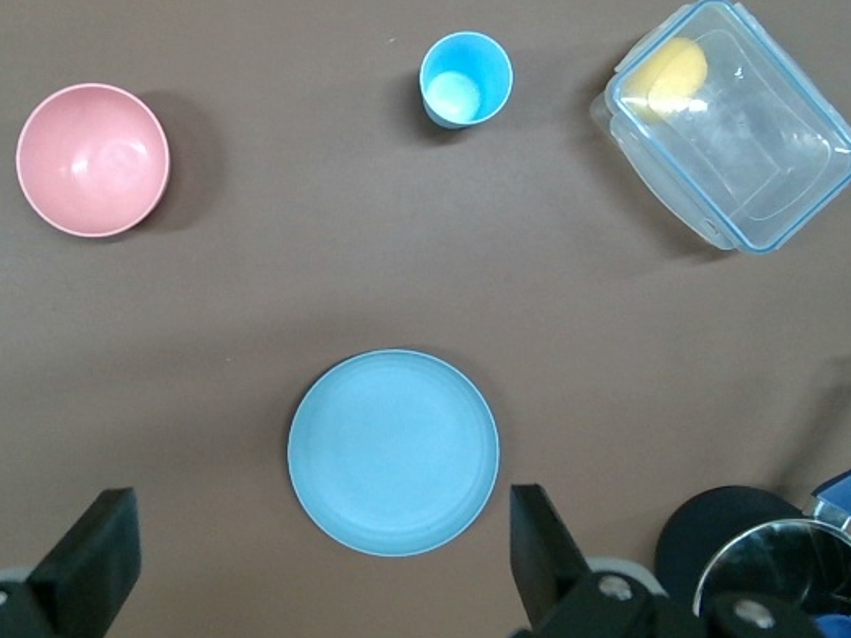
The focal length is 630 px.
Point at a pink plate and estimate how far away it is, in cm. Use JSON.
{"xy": [93, 147], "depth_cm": 59.6}
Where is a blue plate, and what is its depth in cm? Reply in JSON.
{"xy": [394, 438], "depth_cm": 61.2}
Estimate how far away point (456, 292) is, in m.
0.609
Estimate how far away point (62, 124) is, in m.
0.579
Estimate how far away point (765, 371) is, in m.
0.610
